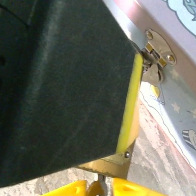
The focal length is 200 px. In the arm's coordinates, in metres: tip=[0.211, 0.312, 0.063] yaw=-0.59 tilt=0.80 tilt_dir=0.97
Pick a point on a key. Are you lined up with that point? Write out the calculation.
Key: pixel (97, 195)
Spot straight below the gripper: (100, 189)
Error right in the picture ≈ -0.001 m
Error up in the picture ≈ -0.003 m
Picture right, in the arm's axes = (cos(yaw), sin(yaw)) = (cos(-0.59), sin(-0.59)) = (0.831, -0.556)
Picture up, in the arm's axes = (-sin(yaw), cos(yaw)) = (0.556, 0.831)
Move = error right × picture right + error up × picture up = -0.001 × (0.831, -0.556) + (-0.003) × (0.556, 0.831) = (-0.002, -0.002) m
New position = tip + move = (0.211, 0.312) + (-0.002, -0.002) = (0.209, 0.310) m
Distance to move = √((-0.002)² + (-0.002)²) = 0.003 m
Lined up (within 0.02 m)? 0.003 < 0.02, so yes
